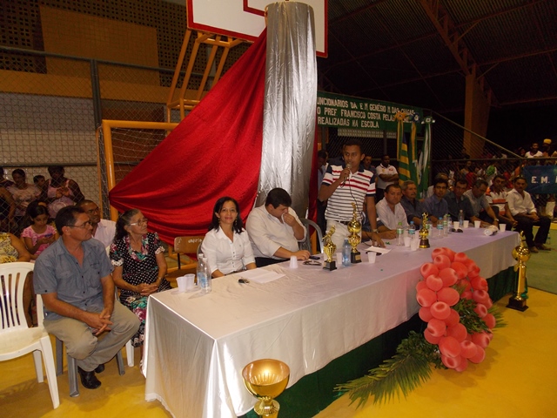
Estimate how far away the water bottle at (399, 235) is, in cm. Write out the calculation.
Edge pixels: (399, 222), (400, 245)
Real size ~ 23.2 cm
Apparent size = sqrt((400 - 399)**2 + (245 - 222)**2) = 23 px
Focal length ~ 370 px
Depth = focal length * real size / apparent size = 370 * 23.2 / 23 = 373.2 cm
